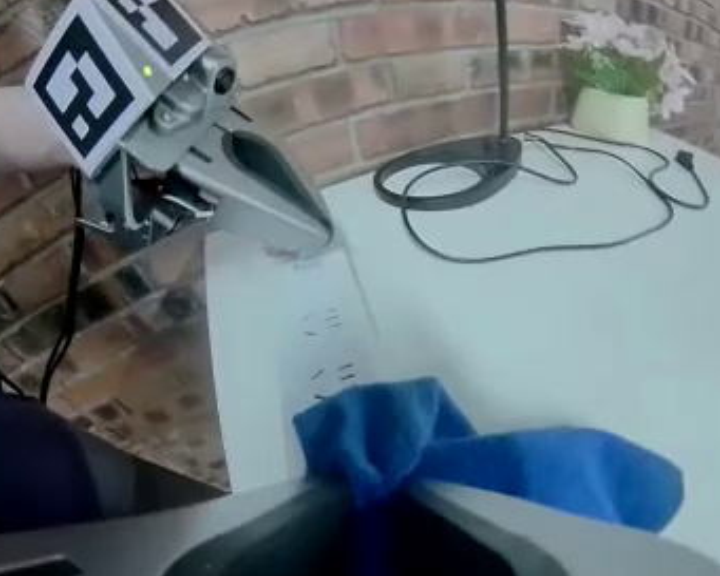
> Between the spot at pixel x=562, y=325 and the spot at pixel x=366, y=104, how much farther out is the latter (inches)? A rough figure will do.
7 inches
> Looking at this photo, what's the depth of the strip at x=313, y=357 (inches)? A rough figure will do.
6 inches
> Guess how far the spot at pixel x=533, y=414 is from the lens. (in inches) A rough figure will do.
6 inches
